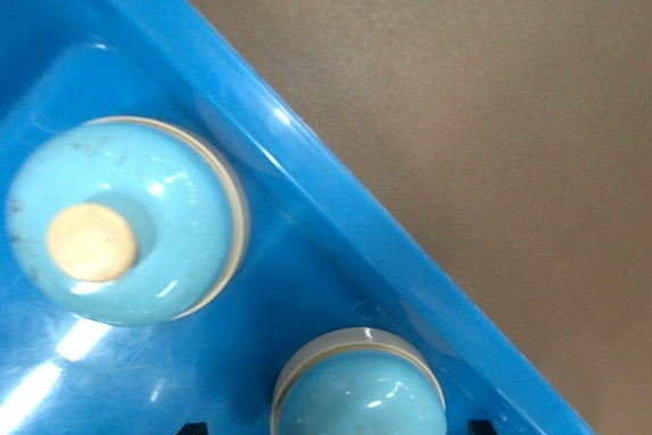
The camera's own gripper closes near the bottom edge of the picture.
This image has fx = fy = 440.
Please say distance from gripper finger tip until the tray near (95, 395). Measure in metres. Answer in JSON.
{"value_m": 0.089}
